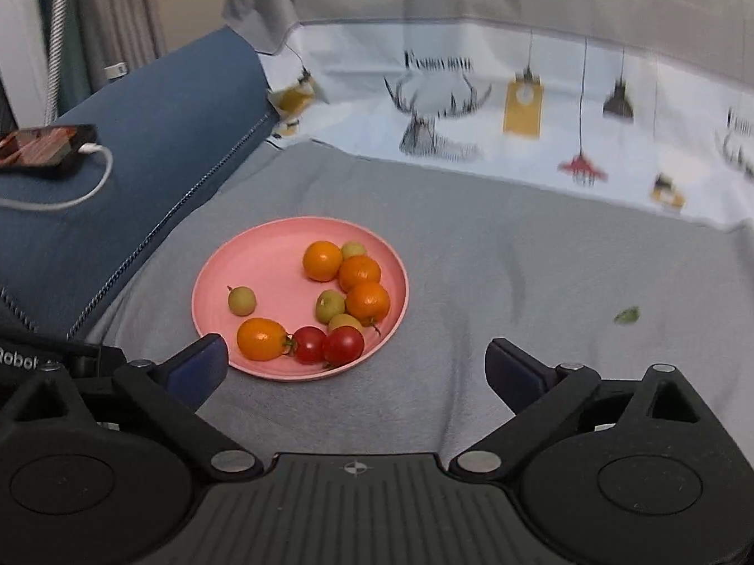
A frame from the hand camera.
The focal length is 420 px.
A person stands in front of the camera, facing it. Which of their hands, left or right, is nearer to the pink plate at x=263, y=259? Right
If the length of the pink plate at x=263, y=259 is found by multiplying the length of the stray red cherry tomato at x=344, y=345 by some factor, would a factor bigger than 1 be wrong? No
